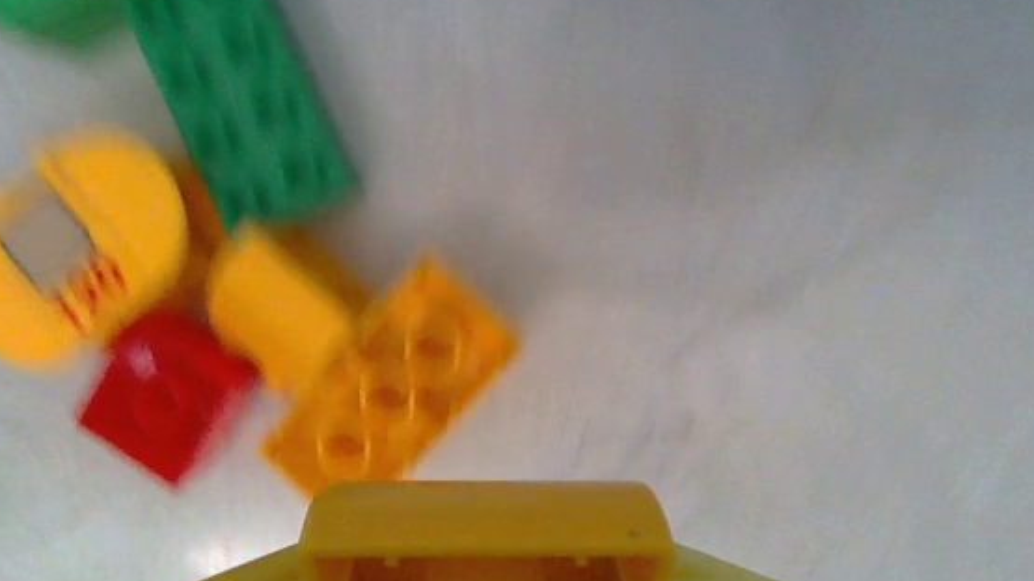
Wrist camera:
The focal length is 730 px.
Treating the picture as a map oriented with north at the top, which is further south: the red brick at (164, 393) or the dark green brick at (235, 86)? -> the red brick
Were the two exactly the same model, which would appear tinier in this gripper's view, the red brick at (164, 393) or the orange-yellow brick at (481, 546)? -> the red brick
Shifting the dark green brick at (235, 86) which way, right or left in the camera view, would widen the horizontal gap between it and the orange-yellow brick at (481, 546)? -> left
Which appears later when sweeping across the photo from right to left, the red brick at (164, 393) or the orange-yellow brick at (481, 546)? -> the red brick
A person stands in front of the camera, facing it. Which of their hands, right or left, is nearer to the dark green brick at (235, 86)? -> right
